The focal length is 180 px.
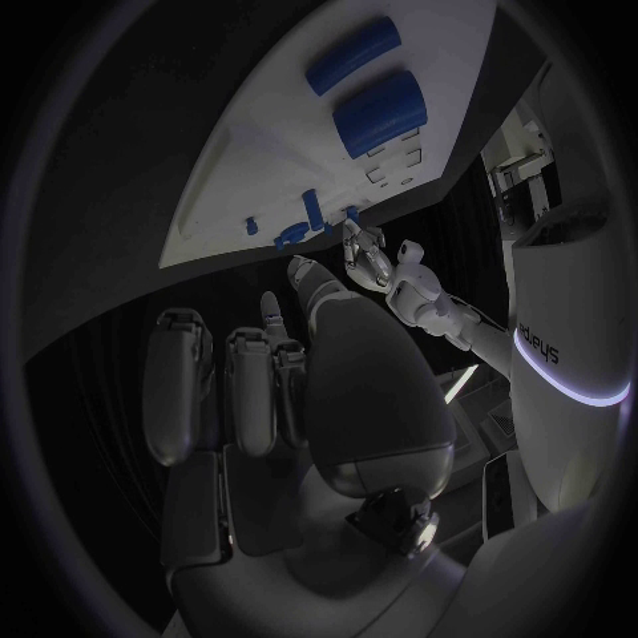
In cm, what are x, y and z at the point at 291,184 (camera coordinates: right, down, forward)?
(-2.1, -10.5, 15.7)

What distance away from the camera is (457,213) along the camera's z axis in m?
1.101

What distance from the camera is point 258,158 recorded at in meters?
0.104

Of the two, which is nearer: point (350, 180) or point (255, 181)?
point (255, 181)

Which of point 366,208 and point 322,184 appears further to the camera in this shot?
point 366,208

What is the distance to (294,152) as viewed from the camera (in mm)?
126

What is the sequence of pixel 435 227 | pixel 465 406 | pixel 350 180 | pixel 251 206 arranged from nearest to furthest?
pixel 251 206
pixel 350 180
pixel 435 227
pixel 465 406

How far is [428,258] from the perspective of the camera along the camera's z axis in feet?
3.852

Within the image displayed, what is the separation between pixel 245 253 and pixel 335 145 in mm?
293

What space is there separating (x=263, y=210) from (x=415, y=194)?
1.386 ft

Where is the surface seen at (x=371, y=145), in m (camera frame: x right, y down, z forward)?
(0.039, -0.094, 0.097)

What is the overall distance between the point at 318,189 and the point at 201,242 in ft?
0.535

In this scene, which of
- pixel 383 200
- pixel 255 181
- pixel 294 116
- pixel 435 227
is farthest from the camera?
pixel 435 227

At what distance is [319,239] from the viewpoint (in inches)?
23.30

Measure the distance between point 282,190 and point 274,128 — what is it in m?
0.065

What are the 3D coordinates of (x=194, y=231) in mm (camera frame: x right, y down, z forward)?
(-118, -68, 148)

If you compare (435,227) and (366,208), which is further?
(435,227)

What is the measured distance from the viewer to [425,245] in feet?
3.820

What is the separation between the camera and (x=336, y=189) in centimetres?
22.9

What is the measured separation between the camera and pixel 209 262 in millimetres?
315

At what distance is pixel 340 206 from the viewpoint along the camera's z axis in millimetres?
305

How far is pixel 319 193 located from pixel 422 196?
40.8 centimetres
